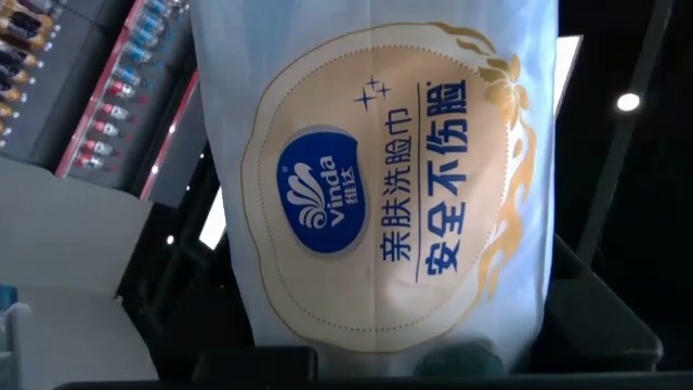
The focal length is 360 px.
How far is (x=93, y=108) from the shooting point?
1.957m

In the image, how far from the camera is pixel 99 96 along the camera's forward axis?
1953 millimetres

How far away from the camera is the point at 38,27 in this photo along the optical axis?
1.763 metres

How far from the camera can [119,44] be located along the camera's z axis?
1930mm

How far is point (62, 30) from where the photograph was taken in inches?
71.52

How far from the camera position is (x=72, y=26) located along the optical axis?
1.833 m
